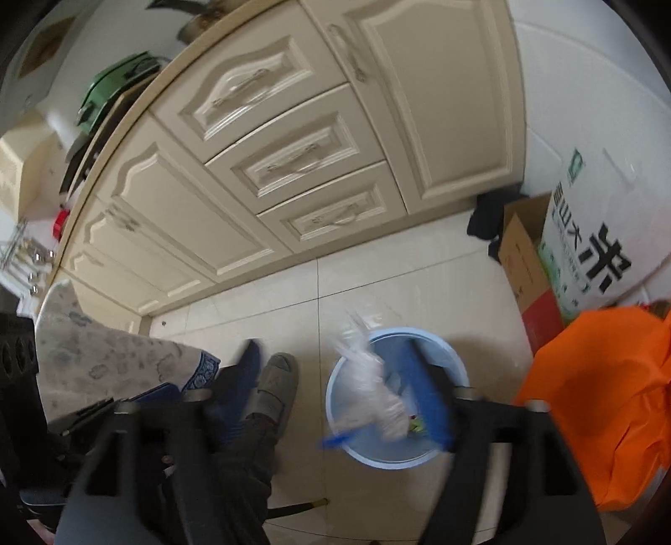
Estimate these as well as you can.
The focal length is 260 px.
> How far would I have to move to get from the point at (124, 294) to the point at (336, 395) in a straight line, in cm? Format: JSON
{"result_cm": 131.0}
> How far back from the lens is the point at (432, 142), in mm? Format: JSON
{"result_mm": 541}
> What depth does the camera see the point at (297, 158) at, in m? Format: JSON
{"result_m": 0.578}
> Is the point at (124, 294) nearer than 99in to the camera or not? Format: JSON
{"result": true}
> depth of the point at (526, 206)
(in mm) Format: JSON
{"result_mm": 453}
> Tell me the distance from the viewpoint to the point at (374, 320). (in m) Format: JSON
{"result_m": 0.750}
